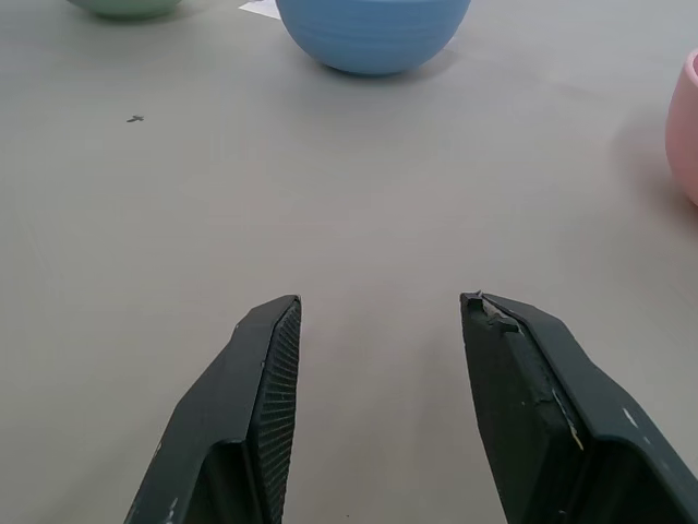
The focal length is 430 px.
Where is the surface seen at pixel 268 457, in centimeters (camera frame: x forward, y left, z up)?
(6.5, 1.1, -3.0)

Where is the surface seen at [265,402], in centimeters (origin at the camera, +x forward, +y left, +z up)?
(6.4, 1.2, -2.1)

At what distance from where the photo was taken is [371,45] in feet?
0.810

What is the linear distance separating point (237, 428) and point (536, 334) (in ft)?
0.165

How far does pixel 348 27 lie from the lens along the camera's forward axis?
0.240m

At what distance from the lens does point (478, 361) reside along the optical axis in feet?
0.285

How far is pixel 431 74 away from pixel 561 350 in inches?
10.90

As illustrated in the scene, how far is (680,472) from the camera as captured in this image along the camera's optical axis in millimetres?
54

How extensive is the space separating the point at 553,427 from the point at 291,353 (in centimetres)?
4.8

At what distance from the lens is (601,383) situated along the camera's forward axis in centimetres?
6.2

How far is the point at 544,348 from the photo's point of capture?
0.225ft

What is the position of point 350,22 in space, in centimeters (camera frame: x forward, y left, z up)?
(23.6, -0.4, 13.3)

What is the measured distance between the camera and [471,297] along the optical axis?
0.314 feet

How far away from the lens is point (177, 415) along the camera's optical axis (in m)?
0.063

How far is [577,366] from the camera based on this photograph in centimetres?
6.5
